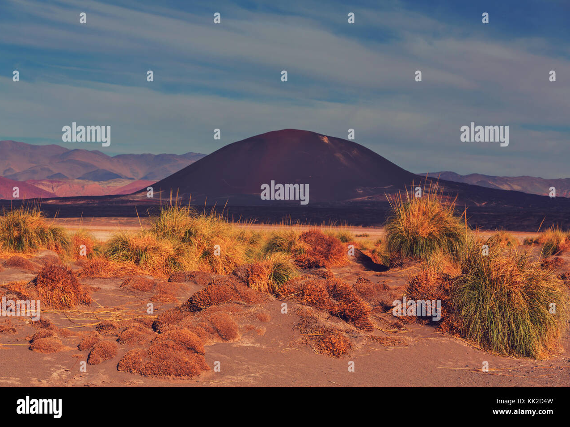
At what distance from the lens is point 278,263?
855 centimetres

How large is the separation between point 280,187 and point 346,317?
71.0m

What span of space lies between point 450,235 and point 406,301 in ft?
12.6

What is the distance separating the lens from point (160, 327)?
6.39m

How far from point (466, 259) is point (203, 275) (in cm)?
457

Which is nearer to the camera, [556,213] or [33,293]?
[33,293]

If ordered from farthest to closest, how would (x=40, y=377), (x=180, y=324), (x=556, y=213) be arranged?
(x=556, y=213)
(x=180, y=324)
(x=40, y=377)

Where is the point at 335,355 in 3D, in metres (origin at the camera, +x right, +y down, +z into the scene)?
(0.58, 1.62, 5.86)

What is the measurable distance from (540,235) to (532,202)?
162 ft

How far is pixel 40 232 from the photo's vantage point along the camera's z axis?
11490 millimetres

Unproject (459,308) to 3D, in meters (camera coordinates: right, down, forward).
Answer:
(2.35, 1.29, 6.93)

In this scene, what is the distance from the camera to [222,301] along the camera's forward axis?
716 centimetres

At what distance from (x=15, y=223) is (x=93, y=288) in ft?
13.7

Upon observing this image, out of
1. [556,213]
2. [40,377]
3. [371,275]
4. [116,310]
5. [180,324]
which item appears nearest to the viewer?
[40,377]

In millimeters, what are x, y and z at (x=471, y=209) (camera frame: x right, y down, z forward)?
(18811, -380, 51789)

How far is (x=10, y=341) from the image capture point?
5.81 m

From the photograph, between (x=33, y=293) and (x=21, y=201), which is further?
(x=21, y=201)

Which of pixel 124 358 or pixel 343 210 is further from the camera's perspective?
pixel 343 210

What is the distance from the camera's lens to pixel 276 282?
27.1 ft

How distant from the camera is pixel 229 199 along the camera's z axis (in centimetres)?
6993

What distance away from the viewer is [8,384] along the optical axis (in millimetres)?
4589

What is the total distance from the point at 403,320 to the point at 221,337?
2736 mm

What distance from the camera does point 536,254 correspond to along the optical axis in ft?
50.9
